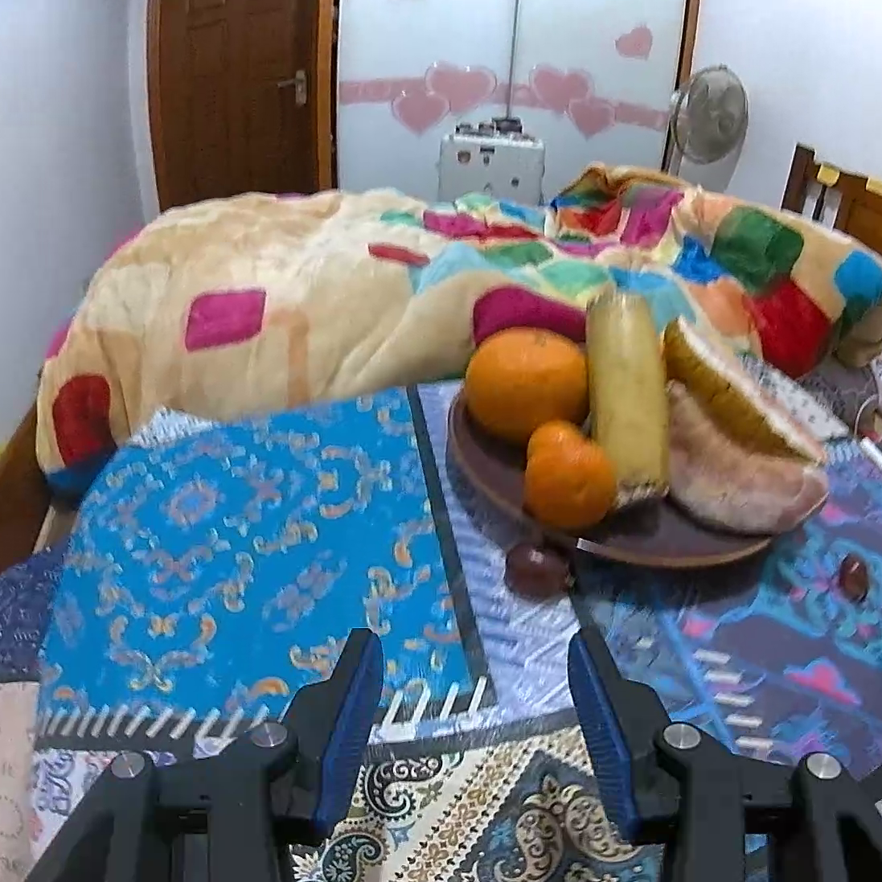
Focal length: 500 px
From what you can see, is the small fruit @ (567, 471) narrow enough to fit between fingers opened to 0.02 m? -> No.
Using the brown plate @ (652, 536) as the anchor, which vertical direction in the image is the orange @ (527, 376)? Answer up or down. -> Up.
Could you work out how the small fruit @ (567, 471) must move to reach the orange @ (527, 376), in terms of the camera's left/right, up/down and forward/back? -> Left 0.011 m, up 0.048 m and forward 0.040 m.
